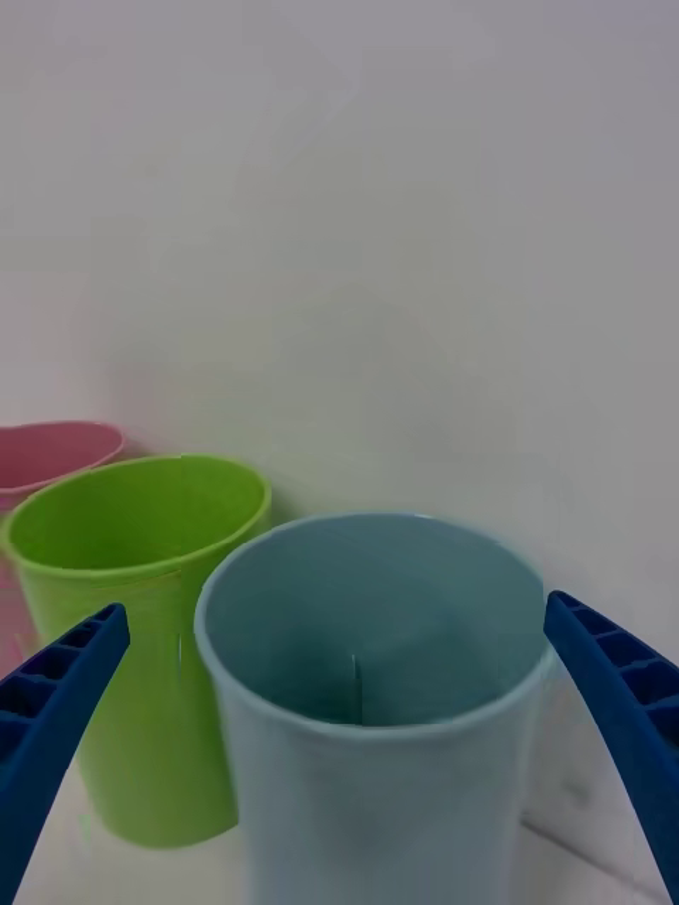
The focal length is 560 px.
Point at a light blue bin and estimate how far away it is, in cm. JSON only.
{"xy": [374, 764], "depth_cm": 19.4}
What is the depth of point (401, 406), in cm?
33.3
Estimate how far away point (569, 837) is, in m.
0.361
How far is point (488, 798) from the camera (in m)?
0.219
